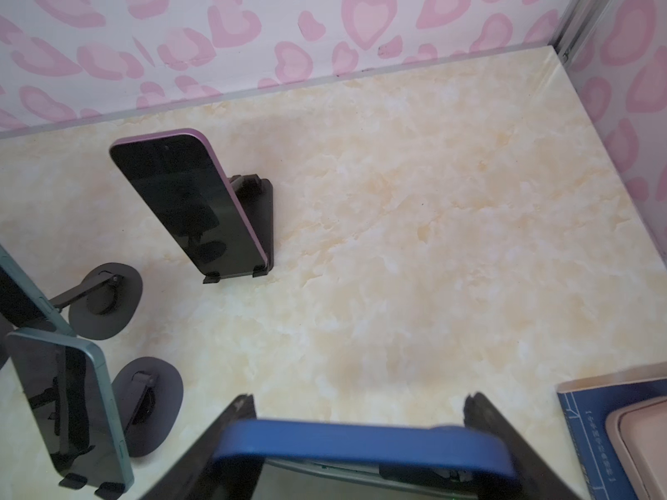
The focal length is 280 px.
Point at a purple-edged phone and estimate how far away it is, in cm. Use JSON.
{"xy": [169, 163], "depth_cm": 20.9}
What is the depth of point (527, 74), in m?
0.39
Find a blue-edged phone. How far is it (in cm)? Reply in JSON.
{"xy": [24, 303], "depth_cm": 22.8}
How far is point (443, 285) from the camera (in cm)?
30.3
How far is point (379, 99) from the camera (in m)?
0.40
